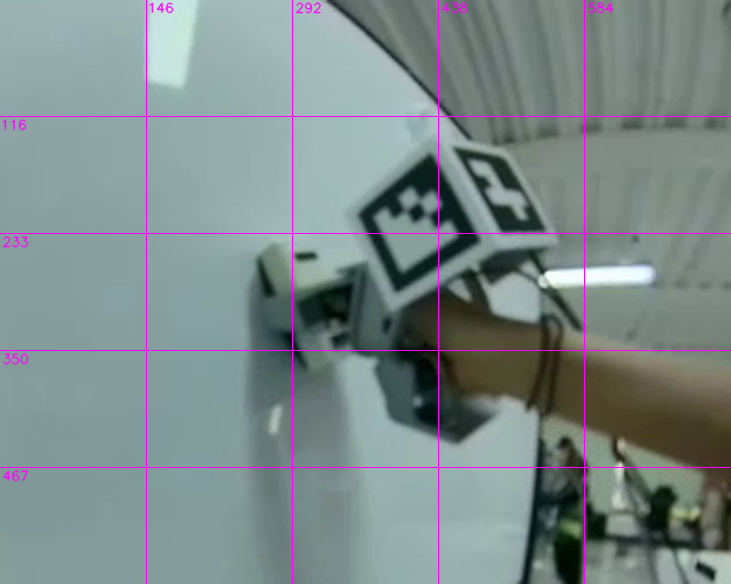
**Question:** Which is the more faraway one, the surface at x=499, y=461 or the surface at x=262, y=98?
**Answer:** The surface at x=499, y=461 lies farther out.

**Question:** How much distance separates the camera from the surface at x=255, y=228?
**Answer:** The depth is 12.8 inches.

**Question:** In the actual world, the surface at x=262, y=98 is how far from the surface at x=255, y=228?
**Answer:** Straight line: 6.1 inches.

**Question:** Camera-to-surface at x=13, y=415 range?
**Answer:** It's about 6.1 inches away.

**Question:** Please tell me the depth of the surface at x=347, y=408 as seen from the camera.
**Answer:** Maybe 13.7 inches.

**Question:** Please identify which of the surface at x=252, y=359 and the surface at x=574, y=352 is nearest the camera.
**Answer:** The surface at x=574, y=352.

